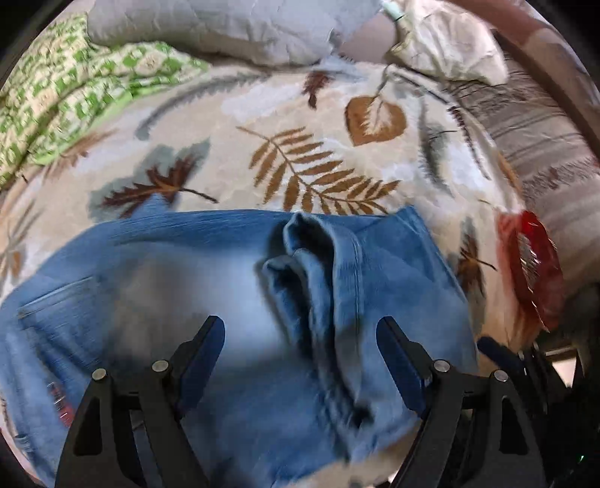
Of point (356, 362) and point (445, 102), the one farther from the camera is point (445, 102).
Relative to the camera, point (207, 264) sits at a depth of 14.2 centimeters.
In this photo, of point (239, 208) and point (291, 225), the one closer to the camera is point (291, 225).
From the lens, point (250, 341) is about 14.0 centimeters away.
